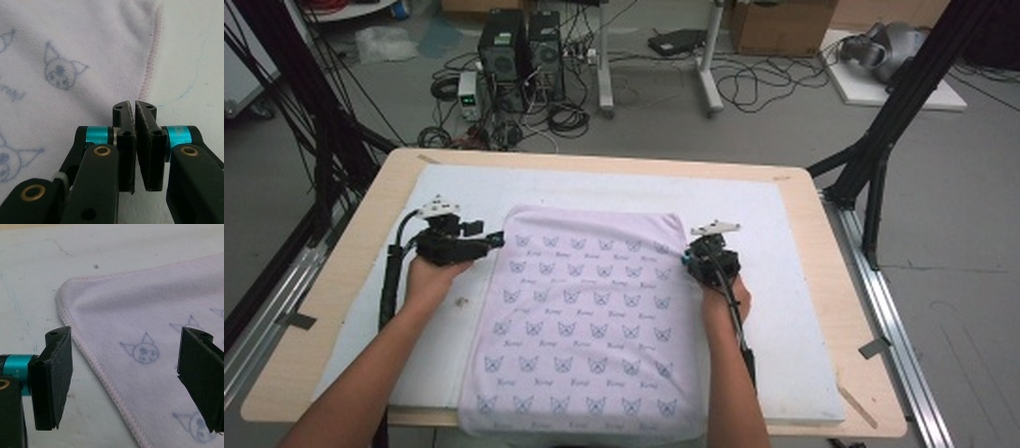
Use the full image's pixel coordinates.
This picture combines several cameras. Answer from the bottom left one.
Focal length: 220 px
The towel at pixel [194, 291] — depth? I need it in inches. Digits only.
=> 9.3
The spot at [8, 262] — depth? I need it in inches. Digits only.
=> 8.3
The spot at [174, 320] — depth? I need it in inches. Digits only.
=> 8.0
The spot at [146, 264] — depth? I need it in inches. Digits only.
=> 10.0
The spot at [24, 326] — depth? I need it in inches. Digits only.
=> 6.6
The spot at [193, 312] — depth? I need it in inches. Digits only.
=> 8.5
